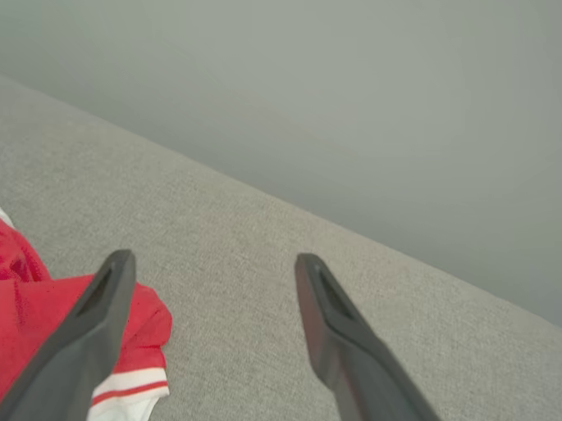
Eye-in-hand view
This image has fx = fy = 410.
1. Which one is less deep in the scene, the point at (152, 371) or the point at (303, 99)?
The point at (152, 371)
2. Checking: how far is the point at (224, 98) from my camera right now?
About 0.563 meters
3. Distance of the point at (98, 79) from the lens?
About 0.612 meters
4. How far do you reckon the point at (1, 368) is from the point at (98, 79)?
About 0.579 meters
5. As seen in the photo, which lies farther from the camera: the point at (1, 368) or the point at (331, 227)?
The point at (331, 227)
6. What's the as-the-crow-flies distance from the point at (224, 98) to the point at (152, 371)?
About 0.419 meters
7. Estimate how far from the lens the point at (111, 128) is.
About 0.408 meters
